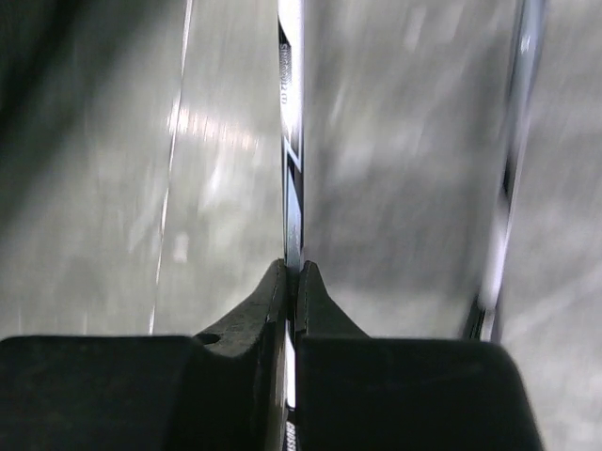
Which sits further from the lens, the surface at (131, 303) or the surface at (498, 199)?
Answer:
the surface at (131, 303)
Does the surface at (67, 401) lie beyond 70 millimetres of the camera?
Answer:
no
In this picture, how far from the camera is the surface at (465, 323), in mm? Roughly is fine.
Answer:
about 168 millimetres
